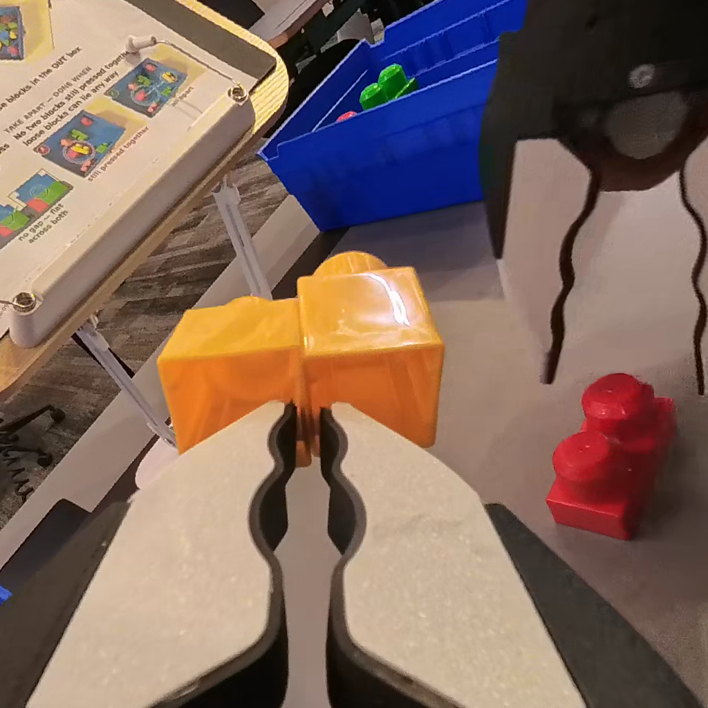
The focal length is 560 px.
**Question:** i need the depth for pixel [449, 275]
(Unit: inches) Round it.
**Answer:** about 18 in

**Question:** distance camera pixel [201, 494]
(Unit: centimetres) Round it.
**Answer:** about 9 cm

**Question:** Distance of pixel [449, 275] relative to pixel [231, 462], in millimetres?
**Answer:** about 366 mm

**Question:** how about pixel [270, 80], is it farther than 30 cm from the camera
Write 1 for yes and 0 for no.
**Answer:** 1

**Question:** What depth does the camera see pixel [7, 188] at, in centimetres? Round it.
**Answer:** about 33 cm

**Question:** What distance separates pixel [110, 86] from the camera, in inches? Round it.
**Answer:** about 15 in

